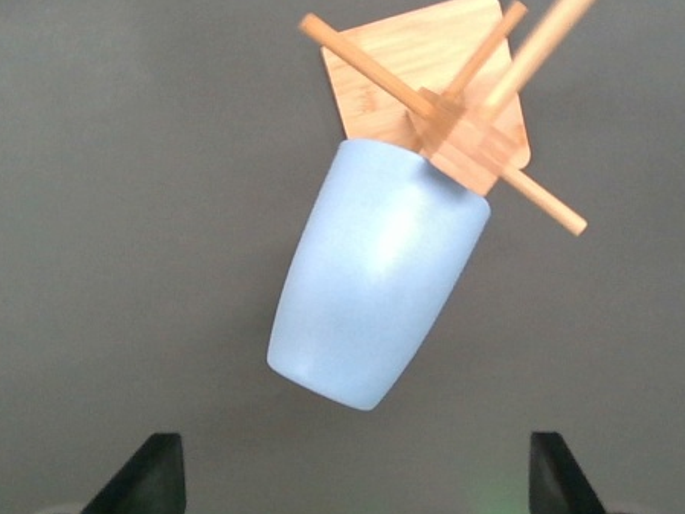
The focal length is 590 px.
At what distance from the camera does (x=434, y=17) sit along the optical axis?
50.9cm

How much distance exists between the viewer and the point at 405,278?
0.246m

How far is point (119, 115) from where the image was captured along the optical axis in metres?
0.562

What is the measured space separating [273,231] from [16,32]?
291 mm

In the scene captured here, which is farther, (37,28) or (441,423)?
(441,423)

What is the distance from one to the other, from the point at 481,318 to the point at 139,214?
0.355 metres

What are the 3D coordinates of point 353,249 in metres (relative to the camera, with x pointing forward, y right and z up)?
(0.247, 0.005, 0.003)

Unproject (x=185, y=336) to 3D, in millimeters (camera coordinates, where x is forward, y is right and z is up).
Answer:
(626, -162, -82)

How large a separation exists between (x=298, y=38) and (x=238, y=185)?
0.147 meters

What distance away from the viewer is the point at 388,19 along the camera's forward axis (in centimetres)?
51.2

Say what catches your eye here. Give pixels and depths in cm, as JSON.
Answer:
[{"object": "cup", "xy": [377, 273], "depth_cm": 24.4}]

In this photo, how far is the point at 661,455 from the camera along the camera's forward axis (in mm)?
628

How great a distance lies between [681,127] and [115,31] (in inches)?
20.78

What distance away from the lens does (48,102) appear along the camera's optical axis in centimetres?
56.4

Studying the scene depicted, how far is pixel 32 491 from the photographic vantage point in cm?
69.6

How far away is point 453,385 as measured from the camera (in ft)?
2.039

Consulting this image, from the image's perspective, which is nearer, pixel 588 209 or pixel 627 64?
pixel 627 64
